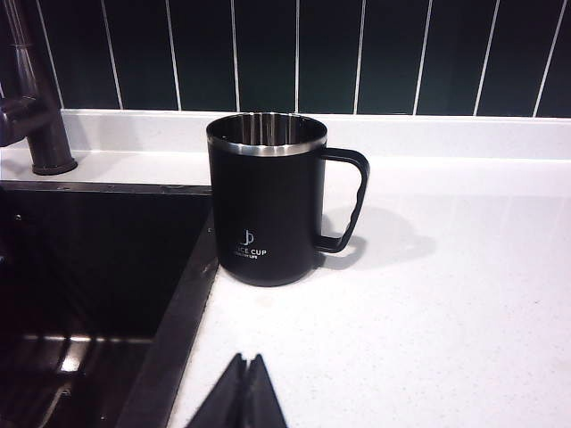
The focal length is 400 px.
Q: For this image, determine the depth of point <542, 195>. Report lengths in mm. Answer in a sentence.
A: From where the picture was taken, point <542, 195> is about 448 mm away.
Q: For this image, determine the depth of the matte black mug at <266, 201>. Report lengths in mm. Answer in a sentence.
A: From where the picture was taken, the matte black mug at <266, 201> is about 262 mm away.
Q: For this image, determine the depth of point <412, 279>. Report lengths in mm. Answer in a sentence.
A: From where the picture was taken, point <412, 279> is about 311 mm away.
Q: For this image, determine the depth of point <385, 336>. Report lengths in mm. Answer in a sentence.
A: From where the picture was taken, point <385, 336> is about 259 mm away.
